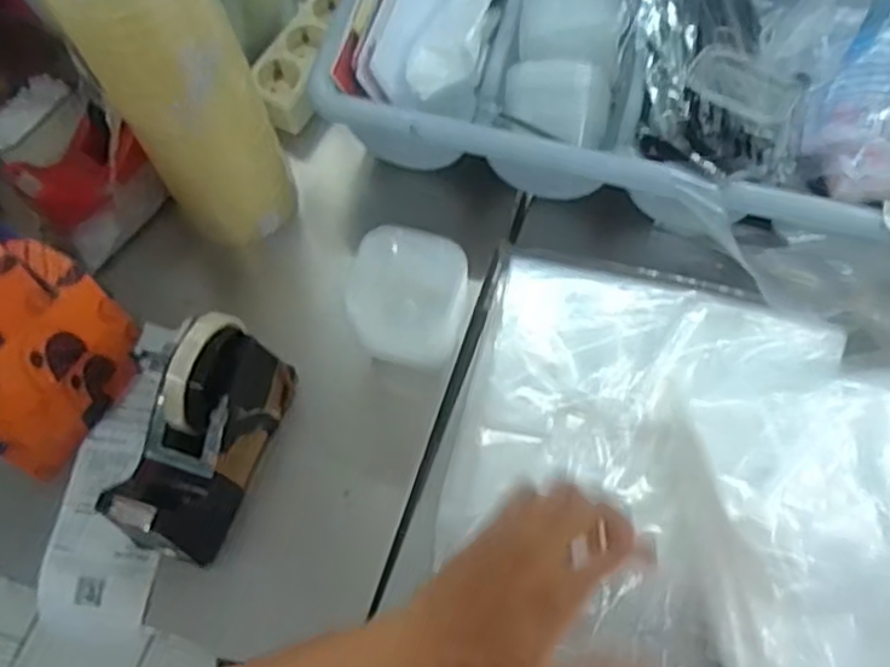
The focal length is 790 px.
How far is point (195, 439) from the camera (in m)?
0.509
